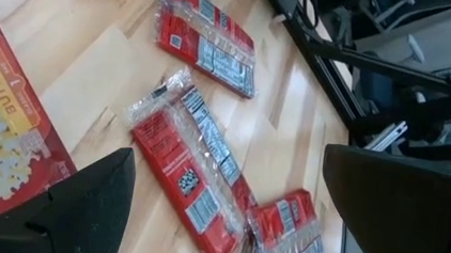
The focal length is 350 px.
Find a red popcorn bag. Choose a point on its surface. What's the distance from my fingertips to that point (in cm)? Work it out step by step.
Where the fingertips would meet: at (228, 163), depth ≈ 11.0 cm
Red popcorn bag: at (177, 136), depth ≈ 33.9 cm
Forward = object depth − fingertip depth = 33.9 − 11.0 = 22.9 cm
Right of the fingertips ≈ -2.8 cm
Down from the fingertips ≈ 1.3 cm
Distance = √(forward² + right² + down²) = √(22.9² + (-2.8)² + 1.3²) = 23.1 cm
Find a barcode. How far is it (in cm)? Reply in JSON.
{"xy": [201, 211], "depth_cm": 33.1}
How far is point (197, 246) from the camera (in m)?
0.33
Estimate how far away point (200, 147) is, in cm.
35.8
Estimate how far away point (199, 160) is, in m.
0.35
